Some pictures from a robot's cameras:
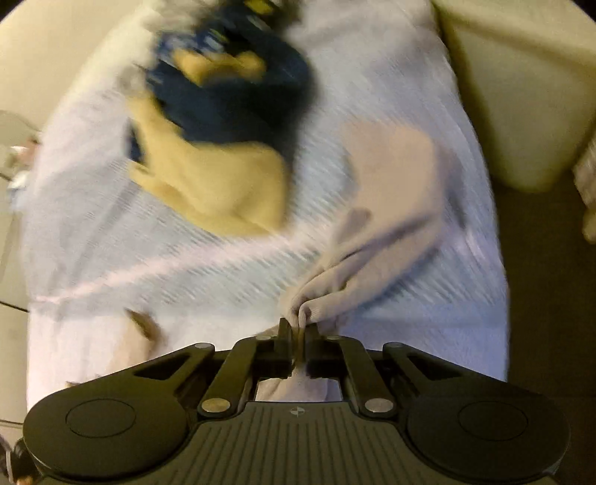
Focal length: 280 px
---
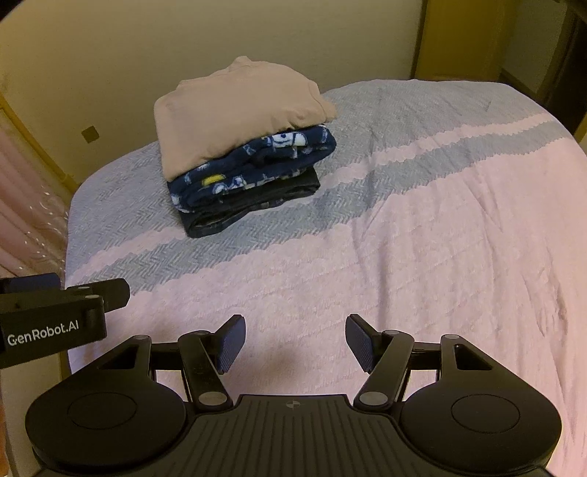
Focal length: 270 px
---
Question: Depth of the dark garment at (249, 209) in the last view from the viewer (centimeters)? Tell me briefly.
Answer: Its depth is about 44.8 cm.

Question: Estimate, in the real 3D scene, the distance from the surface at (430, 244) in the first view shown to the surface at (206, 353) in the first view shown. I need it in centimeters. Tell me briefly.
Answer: Approximately 14.7 cm.

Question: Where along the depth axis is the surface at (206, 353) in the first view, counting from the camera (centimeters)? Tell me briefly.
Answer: Somewhere near 8.2 cm.

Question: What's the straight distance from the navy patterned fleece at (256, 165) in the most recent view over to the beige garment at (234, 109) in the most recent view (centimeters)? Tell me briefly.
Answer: Estimated: 10.2 cm.

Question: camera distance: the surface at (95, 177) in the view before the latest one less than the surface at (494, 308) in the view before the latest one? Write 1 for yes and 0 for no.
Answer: 0

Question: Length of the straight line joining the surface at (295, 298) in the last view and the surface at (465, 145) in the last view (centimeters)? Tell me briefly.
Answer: Looks like 49.2 cm.

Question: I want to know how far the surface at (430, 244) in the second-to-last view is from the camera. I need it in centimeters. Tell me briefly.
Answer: The depth is 16.5 cm.

